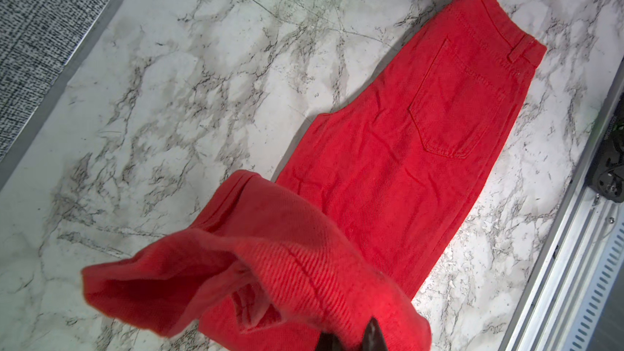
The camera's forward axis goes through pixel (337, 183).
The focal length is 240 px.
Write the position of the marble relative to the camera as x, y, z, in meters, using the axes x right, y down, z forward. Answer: (-0.166, -0.175, 0.336)
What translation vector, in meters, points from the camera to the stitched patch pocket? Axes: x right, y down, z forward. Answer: (0.161, -0.115, 0.364)
